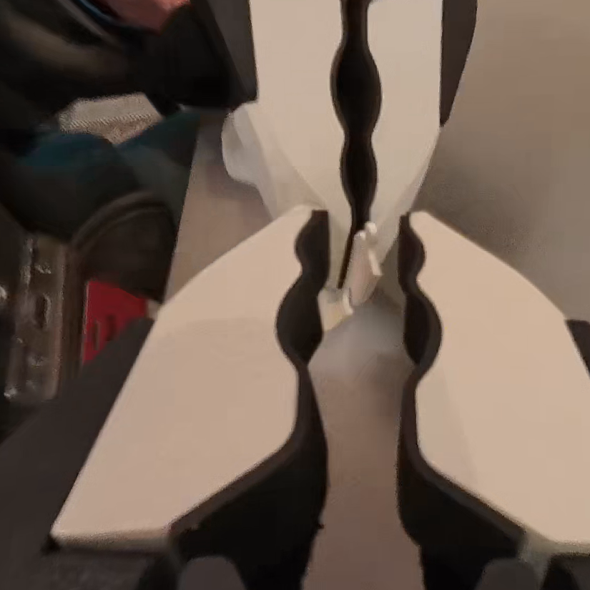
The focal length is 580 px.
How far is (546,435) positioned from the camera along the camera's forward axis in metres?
0.072

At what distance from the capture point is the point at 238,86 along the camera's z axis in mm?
144

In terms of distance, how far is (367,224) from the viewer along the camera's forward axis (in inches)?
6.13

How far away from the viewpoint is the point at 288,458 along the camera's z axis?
2.85 inches

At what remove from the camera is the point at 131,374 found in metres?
0.086

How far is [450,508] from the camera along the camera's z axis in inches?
2.67

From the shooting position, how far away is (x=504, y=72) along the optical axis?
0.238 m

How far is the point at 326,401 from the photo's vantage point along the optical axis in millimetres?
209

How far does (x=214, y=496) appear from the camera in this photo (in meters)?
0.069
